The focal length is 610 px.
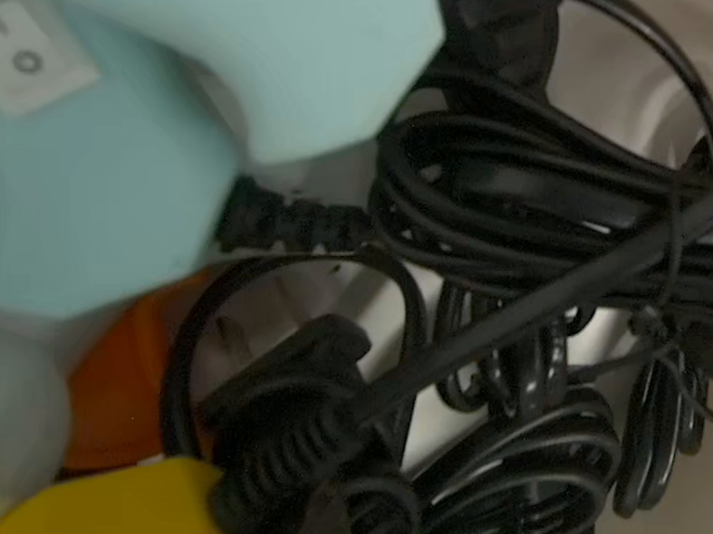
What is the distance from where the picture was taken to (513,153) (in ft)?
0.321

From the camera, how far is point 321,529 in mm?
100

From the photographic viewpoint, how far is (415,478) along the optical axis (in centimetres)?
15.0

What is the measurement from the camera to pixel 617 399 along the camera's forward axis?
15.4 centimetres

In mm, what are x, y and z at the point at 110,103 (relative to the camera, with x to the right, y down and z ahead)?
(-26, -18, 81)

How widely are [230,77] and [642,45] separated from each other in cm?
9.4

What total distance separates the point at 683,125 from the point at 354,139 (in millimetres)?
93

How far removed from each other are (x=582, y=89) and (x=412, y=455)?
3.56 inches

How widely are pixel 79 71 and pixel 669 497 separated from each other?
0.163 meters

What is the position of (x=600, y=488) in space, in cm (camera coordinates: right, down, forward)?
(5.8, 5.0, 14.4)

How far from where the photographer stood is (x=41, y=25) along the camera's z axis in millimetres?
77

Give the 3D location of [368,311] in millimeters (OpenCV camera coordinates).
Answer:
(4, 9, 144)

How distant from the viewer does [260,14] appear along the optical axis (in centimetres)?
7.1

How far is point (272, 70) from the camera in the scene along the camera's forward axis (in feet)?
0.244

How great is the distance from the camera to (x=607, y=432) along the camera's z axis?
0.466ft

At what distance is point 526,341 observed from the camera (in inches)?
4.94
